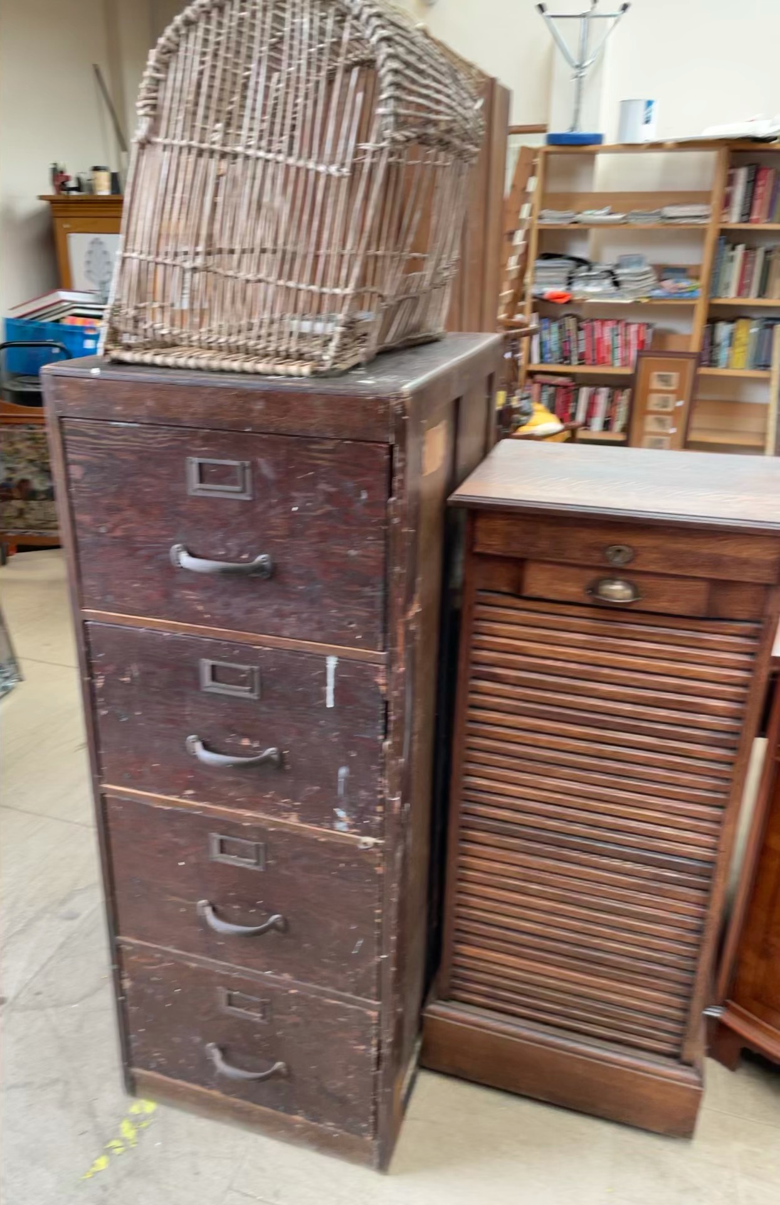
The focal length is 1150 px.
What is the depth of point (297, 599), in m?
1.49
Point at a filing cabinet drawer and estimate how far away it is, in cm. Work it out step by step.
Position in the image: (226, 523)
Edges: (70, 494), (383, 559)
Span in the image = sqrt((383 - 70)**2 + (559 - 494)**2) = 320 px
Real span ~ 41.0 cm
Depth = focal length * real span / span in the image = 1150 * 41.0 / 320 = 147.3 cm
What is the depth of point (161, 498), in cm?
149.6
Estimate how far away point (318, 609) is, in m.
1.48
